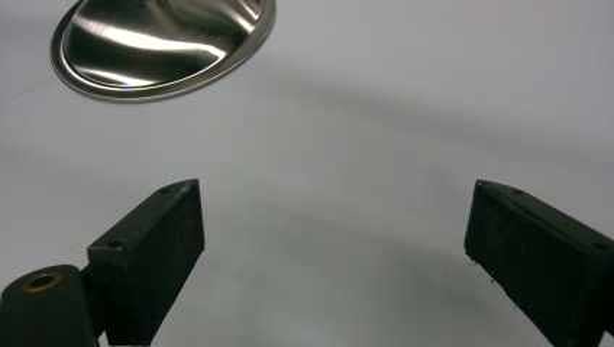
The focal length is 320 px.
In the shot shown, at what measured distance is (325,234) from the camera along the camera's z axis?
123mm

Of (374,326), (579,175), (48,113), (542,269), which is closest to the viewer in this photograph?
(542,269)

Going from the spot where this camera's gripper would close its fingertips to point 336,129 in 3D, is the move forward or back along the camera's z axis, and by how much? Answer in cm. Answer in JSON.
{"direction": "forward", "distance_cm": 3.6}

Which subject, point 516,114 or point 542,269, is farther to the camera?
point 516,114

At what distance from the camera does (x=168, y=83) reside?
0.169 meters

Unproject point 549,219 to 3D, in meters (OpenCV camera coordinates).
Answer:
(0.050, 0.009, 0.064)

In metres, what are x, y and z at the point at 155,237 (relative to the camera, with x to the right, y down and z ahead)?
(-0.032, 0.013, 0.066)

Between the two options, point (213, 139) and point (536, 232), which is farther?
point (213, 139)

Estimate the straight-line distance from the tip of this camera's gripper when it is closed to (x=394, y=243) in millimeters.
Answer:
32

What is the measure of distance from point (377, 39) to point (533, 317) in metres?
0.155

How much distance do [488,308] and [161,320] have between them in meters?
0.102

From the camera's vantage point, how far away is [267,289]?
11.4 cm

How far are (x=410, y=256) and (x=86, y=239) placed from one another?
13.1 centimetres

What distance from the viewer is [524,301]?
0.225 ft

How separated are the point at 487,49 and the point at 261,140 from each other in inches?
5.15

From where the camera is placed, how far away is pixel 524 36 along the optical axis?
0.562ft

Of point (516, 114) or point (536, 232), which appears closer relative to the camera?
point (536, 232)

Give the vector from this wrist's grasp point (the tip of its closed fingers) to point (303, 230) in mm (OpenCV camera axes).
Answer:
(-10, 14, 12)

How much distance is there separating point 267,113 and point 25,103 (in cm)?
13.7

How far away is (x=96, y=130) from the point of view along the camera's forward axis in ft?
0.520

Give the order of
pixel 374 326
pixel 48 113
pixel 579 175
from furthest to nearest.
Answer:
pixel 48 113, pixel 579 175, pixel 374 326

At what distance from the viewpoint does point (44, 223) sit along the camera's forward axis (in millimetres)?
135

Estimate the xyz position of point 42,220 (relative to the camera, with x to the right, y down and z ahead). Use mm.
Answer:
(-114, 20, 135)

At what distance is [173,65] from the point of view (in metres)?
0.175

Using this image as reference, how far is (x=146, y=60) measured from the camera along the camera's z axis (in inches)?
7.05

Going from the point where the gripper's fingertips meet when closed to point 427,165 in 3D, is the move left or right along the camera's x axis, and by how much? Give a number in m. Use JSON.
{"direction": "right", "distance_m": 0.044}

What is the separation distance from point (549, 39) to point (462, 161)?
0.326ft
